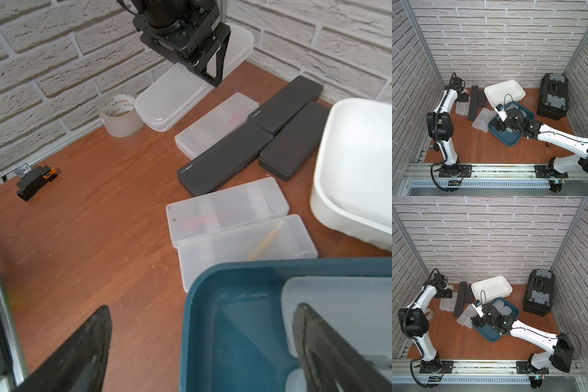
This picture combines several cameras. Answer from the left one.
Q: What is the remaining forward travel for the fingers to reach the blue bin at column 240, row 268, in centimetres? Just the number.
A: 13.6
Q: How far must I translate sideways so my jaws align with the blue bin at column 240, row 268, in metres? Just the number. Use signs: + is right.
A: +0.042
